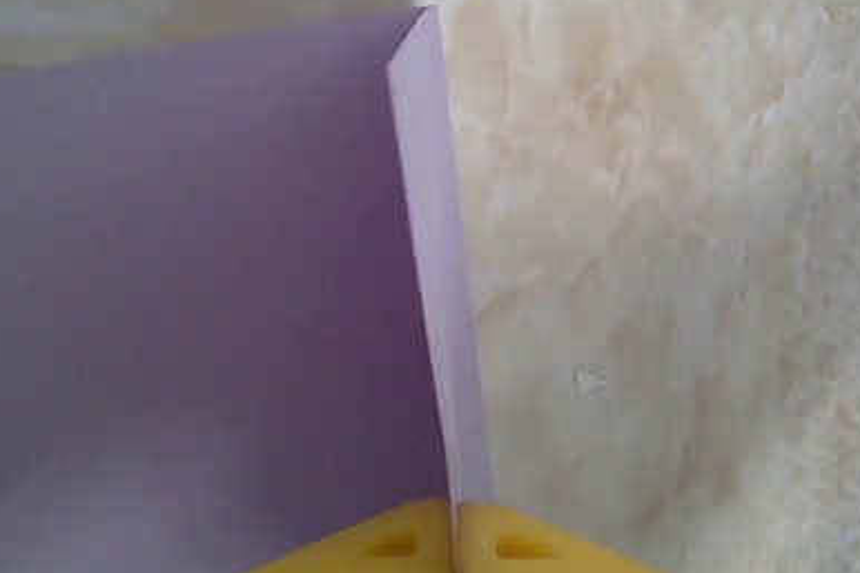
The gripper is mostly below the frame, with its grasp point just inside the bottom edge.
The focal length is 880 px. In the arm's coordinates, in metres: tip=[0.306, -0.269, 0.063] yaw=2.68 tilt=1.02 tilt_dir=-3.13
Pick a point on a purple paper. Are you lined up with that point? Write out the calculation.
Purple paper: at (159, 337)
Where the gripper would land, going straight down: (175, 463)
Offset right in the picture ≈ -0.003 m
Offset up in the picture ≈ 0.017 m
Picture right, in the arm's axes = (cos(yaw), sin(yaw)) = (cos(2.68), sin(2.68)) = (-0.895, 0.445)
Picture up, in the arm's axes = (-sin(yaw), cos(yaw)) = (-0.445, -0.895)
Move = offset right * picture right + offset up * picture up = -0.003 * (-0.895, 0.445) + 0.017 * (-0.445, -0.895) = (-0.005, -0.017) m
New position = tip + move = (0.306, -0.269) + (-0.005, -0.017) = (0.301, -0.286) m
Length of the move = sqrt((-0.005)^2 + (-0.017)^2) = 0.018 m
Lined up (within 0.02 m)? 0.018 < 0.02, so yes
